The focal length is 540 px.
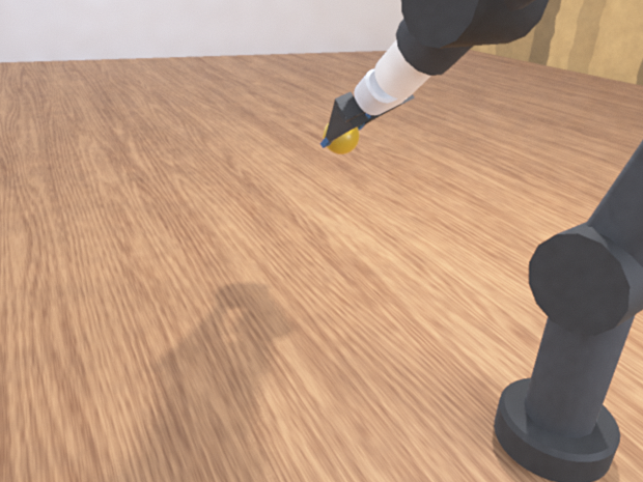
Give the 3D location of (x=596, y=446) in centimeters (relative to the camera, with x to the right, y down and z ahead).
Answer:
(23.0, 17.1, 45.0)

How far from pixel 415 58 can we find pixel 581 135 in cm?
120.8

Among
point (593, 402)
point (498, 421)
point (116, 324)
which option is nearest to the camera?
point (593, 402)

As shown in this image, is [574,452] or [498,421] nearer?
[574,452]

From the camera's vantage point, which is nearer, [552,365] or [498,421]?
[552,365]

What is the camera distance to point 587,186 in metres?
1.120

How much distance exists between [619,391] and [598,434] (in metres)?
0.126

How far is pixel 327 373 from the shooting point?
57.1 centimetres

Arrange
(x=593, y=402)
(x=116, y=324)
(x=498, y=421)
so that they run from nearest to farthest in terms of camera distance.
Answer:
1. (x=593, y=402)
2. (x=498, y=421)
3. (x=116, y=324)

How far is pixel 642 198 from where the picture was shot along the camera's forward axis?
35.4cm

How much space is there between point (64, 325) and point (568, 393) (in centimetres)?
53.2

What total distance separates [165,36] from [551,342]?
2.303 m

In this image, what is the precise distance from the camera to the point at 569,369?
0.431 meters

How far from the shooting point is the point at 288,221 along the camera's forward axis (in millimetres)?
908

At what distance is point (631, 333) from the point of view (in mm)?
658

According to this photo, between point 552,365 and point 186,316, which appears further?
point 186,316

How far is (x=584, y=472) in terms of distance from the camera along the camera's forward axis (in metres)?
0.446

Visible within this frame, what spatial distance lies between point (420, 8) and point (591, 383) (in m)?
0.323

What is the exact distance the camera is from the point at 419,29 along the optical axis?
1.380 ft

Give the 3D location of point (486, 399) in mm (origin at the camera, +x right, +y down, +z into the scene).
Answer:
(167, 160, 545)

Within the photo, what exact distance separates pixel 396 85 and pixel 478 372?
1.026ft

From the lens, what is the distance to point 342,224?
0.905 m

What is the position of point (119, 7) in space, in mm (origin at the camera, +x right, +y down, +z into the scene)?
(-824, -953, 2221)
